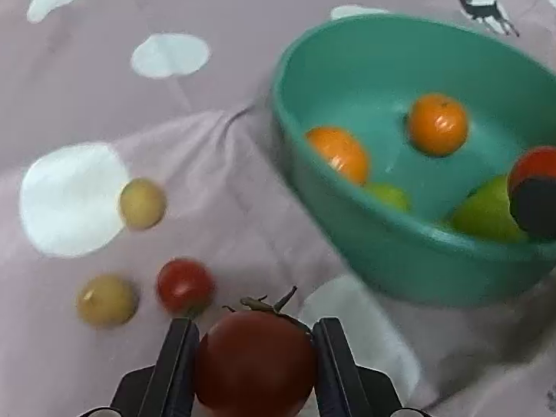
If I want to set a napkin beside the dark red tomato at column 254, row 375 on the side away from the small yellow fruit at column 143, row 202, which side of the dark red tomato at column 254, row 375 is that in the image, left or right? Right
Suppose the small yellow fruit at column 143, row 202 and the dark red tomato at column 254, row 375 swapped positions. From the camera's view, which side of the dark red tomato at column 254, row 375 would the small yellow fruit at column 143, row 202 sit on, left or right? Right
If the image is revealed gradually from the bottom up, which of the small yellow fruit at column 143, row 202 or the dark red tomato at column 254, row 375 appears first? The dark red tomato
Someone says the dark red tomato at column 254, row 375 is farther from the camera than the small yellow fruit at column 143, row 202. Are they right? No
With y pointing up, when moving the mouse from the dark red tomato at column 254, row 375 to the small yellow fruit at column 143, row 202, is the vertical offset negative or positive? Positive
